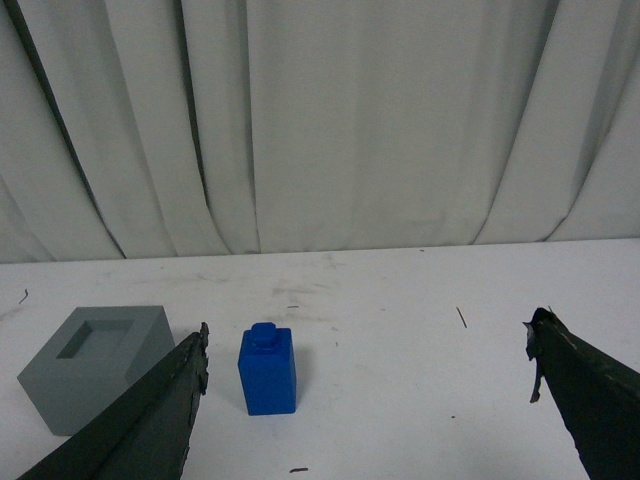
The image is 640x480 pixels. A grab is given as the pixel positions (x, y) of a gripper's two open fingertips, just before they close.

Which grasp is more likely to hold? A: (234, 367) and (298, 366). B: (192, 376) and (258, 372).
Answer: A

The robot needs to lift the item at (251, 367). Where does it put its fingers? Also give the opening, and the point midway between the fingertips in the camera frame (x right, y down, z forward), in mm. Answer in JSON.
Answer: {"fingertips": [[231, 361], [303, 359]], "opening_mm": 68, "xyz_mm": [-49, 108, 370]}

